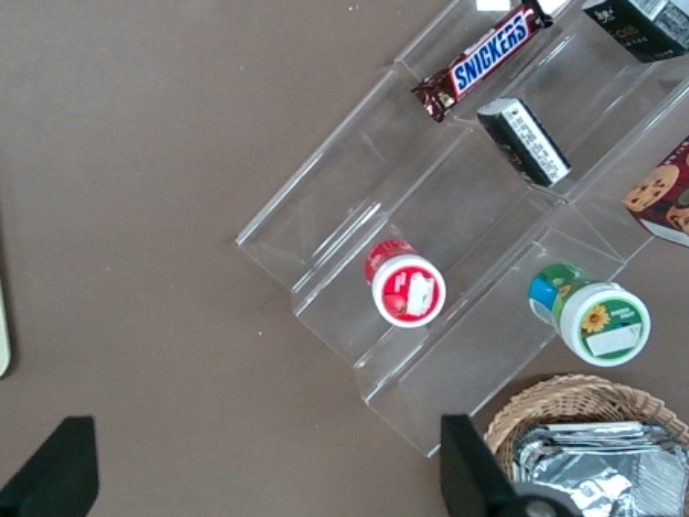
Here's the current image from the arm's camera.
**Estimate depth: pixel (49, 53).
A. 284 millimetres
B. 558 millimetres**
B.

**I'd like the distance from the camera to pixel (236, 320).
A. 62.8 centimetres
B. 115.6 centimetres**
A.

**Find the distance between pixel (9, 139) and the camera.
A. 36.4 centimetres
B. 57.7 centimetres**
B.

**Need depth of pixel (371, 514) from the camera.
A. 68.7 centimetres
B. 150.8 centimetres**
A.

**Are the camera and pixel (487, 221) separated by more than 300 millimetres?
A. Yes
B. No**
A.

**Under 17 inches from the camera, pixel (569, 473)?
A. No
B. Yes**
A.

